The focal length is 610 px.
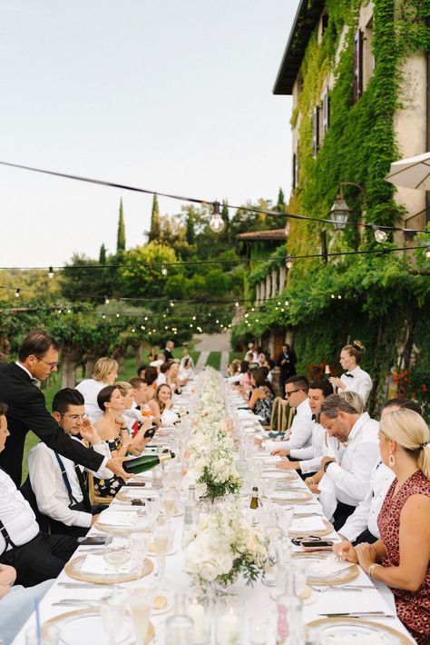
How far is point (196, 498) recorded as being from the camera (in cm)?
313

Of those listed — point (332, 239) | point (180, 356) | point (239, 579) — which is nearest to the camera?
point (239, 579)

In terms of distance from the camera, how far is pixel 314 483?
4.93 m

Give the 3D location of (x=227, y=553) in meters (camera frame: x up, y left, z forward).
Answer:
(-0.75, -0.04, 1.96)

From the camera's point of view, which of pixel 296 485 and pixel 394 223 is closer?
pixel 296 485

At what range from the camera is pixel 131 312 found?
34.0 m

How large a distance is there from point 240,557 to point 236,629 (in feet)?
1.15

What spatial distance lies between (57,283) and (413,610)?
163ft

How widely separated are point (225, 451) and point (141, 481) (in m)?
1.04

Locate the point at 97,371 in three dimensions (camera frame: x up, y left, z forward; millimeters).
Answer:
(-499, 1207, 6227)

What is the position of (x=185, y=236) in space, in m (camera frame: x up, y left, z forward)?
(8.32, 2.86, 58.84)

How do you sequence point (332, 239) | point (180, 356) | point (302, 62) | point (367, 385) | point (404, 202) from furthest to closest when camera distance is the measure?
point (180, 356) → point (302, 62) → point (332, 239) → point (404, 202) → point (367, 385)

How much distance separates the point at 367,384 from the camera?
837 centimetres

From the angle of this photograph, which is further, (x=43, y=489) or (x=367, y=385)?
(x=367, y=385)

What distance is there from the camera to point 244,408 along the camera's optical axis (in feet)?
32.0

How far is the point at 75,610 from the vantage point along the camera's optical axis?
6.87 feet

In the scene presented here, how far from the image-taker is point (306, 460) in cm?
598

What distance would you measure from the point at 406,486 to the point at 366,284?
7272mm

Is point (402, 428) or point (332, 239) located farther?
point (332, 239)

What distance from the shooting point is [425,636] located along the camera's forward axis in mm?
2520

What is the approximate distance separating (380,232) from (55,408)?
3.69 metres

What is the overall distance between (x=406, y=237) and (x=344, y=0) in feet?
21.0

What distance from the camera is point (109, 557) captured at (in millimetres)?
2371
